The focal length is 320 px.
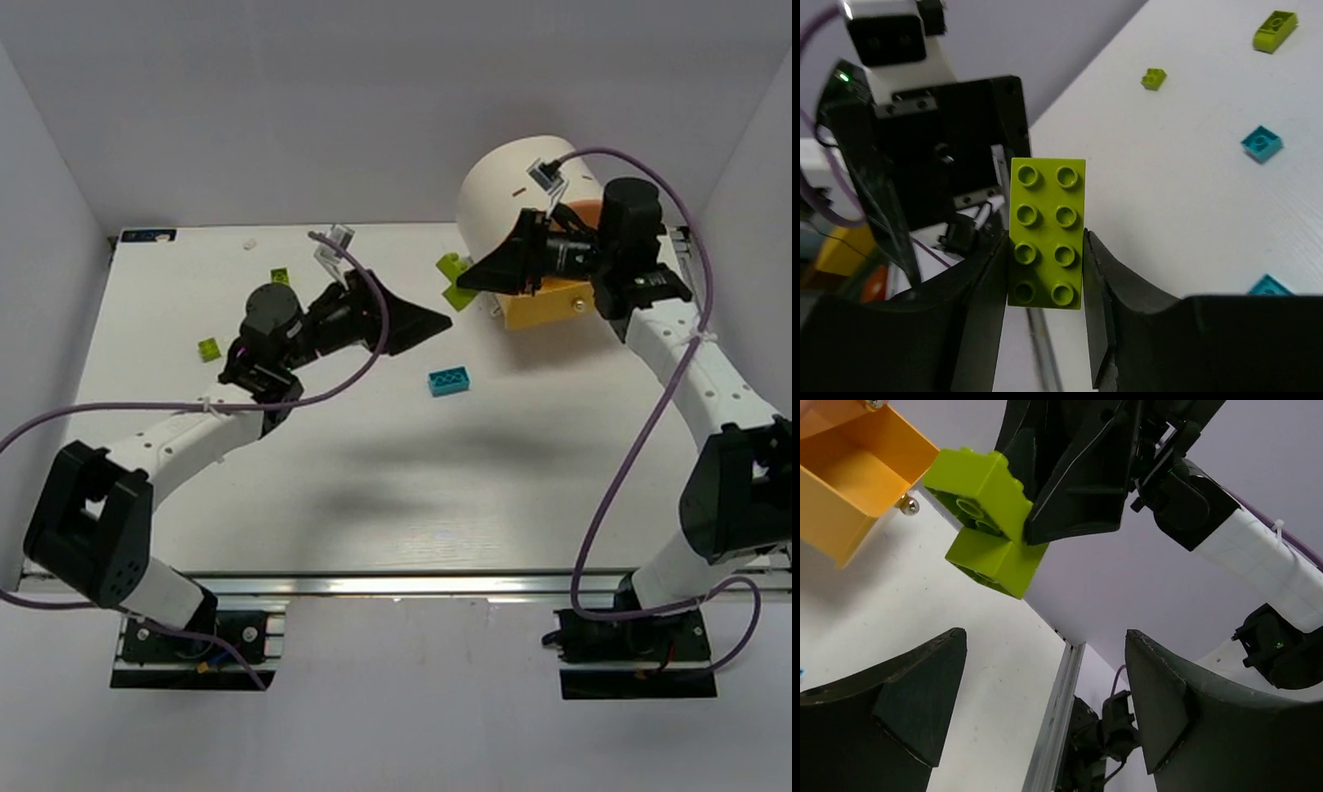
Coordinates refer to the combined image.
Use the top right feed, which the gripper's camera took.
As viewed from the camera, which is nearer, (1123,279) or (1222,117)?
(1123,279)

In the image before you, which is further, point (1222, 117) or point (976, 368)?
point (1222, 117)

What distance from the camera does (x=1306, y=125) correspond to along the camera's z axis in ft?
1.249

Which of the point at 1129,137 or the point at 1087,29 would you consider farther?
the point at 1087,29

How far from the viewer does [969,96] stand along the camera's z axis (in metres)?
0.231

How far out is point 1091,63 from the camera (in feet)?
2.502

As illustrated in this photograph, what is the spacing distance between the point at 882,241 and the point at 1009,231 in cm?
11.6

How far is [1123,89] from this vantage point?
25.17 inches

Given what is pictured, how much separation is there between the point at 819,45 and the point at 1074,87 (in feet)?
1.699

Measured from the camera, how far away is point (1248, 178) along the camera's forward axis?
404 mm

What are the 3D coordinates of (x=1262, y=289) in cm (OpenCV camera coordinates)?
(21.0, 9.3, 33.1)

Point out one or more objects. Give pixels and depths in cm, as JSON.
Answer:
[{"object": "small cyan brick", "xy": [1261, 143], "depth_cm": 38.8}, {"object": "long lime brick", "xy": [1276, 29], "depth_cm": 43.7}, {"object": "small lime brick", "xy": [1154, 77], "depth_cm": 56.4}]

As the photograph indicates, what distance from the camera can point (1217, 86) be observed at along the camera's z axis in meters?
0.490

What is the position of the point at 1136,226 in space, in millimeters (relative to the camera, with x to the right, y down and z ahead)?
(115, 40, 495)

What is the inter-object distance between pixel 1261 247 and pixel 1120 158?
276 millimetres

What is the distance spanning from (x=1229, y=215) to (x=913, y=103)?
375mm

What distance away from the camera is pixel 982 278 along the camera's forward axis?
0.090m

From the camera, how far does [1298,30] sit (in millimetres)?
434
